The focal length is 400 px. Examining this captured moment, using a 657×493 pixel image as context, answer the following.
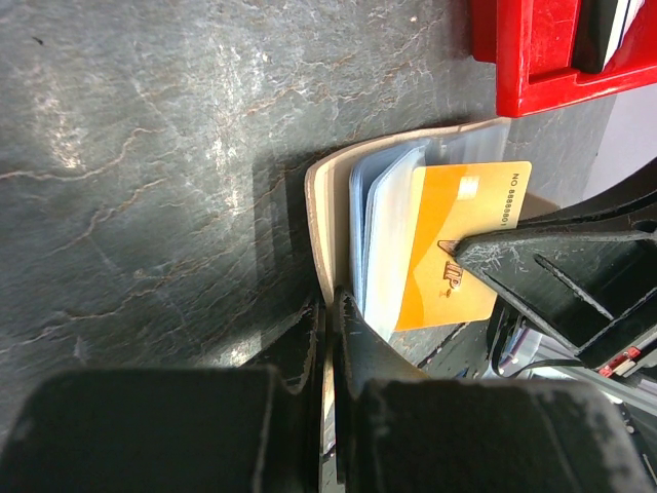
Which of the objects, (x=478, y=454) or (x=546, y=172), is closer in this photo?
(x=478, y=454)

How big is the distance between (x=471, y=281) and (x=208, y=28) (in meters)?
0.154

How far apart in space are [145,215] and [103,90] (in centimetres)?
2.7

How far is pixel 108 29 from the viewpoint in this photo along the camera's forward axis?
0.073 m

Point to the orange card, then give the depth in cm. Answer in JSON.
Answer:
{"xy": [441, 241], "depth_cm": 17.8}

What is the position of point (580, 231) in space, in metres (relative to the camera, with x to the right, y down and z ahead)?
(0.109, -0.007, 0.176)

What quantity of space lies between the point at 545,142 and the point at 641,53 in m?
0.195

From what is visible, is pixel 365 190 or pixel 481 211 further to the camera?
pixel 481 211

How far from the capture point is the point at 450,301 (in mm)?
194

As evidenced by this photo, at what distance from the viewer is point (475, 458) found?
0.030m

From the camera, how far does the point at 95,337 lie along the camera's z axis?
9.0 centimetres

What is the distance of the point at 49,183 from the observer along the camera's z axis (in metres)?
0.074

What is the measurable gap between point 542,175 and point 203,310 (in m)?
0.353

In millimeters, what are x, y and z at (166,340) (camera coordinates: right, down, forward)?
(-44, 25, 106)

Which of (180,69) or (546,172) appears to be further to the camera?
(546,172)

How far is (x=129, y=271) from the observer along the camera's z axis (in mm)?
91

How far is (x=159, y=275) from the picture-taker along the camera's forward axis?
0.098m

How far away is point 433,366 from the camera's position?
29.7 cm
